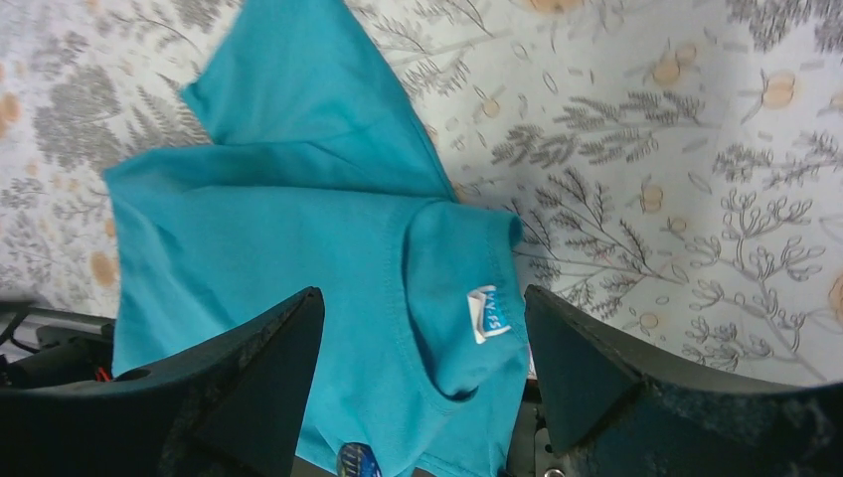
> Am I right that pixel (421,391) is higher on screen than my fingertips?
No
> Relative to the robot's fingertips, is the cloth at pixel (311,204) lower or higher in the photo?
Higher
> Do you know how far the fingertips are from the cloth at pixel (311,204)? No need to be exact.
Approx. 16 cm
